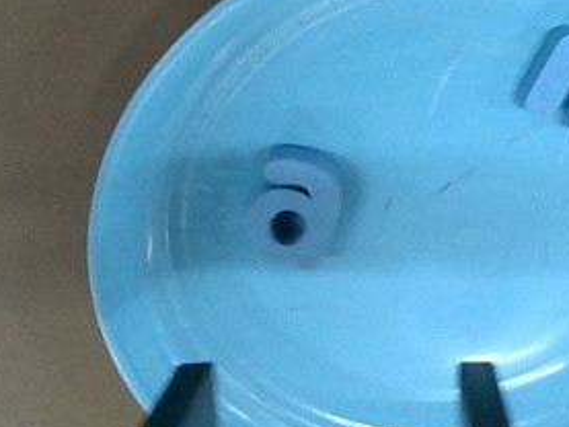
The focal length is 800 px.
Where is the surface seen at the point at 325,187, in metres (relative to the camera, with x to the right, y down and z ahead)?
(0.011, -0.007, 0.217)

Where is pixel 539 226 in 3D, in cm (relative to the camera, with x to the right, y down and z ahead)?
(7.3, 0.4, 22.4)

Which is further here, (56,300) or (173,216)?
(56,300)

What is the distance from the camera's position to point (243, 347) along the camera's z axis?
0.245 m

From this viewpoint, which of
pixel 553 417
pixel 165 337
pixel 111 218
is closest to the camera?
pixel 111 218

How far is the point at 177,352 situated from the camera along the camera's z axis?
0.782 feet

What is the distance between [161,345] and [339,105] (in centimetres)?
8.5

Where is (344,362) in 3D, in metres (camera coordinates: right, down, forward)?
(0.019, 0.045, 0.252)

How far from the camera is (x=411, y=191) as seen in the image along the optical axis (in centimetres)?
22.0

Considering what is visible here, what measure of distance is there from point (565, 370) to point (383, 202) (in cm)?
8.5

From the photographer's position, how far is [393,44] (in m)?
0.198

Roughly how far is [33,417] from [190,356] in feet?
0.218

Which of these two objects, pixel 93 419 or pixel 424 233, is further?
pixel 93 419

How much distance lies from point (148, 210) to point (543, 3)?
0.376ft

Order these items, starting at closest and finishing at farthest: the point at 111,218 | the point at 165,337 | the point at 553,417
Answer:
1. the point at 111,218
2. the point at 165,337
3. the point at 553,417

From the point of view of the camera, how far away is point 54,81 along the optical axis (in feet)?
0.699

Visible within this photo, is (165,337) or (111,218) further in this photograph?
(165,337)

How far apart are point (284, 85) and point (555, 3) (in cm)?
7.2

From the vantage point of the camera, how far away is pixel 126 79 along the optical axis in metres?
0.211

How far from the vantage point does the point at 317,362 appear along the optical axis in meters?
0.252

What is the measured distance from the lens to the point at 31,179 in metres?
0.229

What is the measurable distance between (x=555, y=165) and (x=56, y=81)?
0.445 ft

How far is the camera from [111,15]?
203 millimetres
